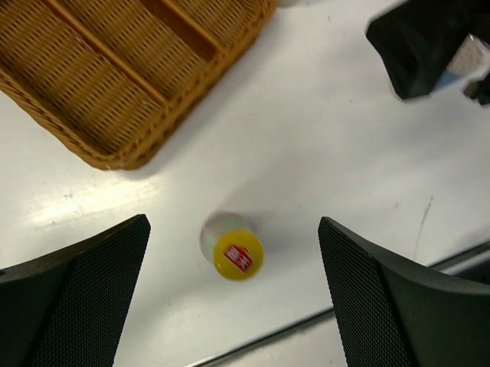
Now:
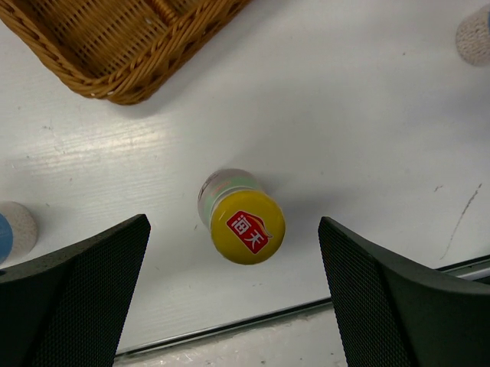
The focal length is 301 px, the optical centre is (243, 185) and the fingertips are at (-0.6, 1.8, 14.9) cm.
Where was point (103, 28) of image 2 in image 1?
[109, 112]
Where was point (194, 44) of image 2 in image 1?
[182, 117]
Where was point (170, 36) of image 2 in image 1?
[165, 116]
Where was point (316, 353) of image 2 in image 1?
[317, 364]
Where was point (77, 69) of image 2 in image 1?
[94, 149]
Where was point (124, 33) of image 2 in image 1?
[125, 113]
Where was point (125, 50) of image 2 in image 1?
[128, 126]
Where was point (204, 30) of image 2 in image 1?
[189, 106]
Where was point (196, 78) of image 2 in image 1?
[186, 142]
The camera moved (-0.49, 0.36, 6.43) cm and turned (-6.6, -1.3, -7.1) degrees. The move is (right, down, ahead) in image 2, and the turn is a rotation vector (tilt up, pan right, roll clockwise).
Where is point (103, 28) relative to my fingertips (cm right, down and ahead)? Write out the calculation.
In image 1: (109, 112)
Lens distortion: small
Without the rotation = (109, 112) rotated by (6.6, 1.3, 7.1) degrees = (125, 59)
Shift in y = 59 - 28 = 31 px
Pixels from centre = 59 - 185 = -126 px
Depth = (focal length * move down - pixels from centre * move ahead) / shift = (301 * 0.36 - (-126) * 6.43) / 31 = (108.36 - (-810.18)) / 31 = 918.54 / 31 = 29.6 cm
Right of the camera ~ -14.0 cm
Down from the camera ~ -15.7 cm
From the fingertips = (right, down, depth) - fingertips = (-14.0, -15.7, 29.6) - (-0.6, 1.8, 14.9) = (-13.4, -17.5, 14.7) cm
Between the fingers? no
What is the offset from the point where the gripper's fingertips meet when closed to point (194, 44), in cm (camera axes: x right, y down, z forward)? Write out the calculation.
In image 1: (182, 117)
Lens distortion: small
Without the rotation = (182, 117) rotated by (6.6, 1.3, 7.1) degrees = (198, 73)
Shift in y = 73 - 44 = 29 px
Pixels from centre = 73 - 185 = -112 px
Depth = (focal length * move down - pixels from centre * move ahead) / shift = (301 * 0.36 - (-112) * 6.43) / 29 = (108.36 - (-720.16)) / 29 = 828.52 / 29 = 28.6 cm
Right of the camera = (x - centre x) * depth / focal length = (194 - 243) * 28.6 / 301 = -4.7 cm
Down from the camera = (y - centre y) * depth / focal length = (44 - 185) * 28.6 / 301 = -13.4 cm
From the fingertips = (right, down, depth) - fingertips = (-4.7, -13.4, 28.6) - (-0.6, 1.8, 14.9) = (-4.1, -15.2, 13.7) cm
Between the fingers? no
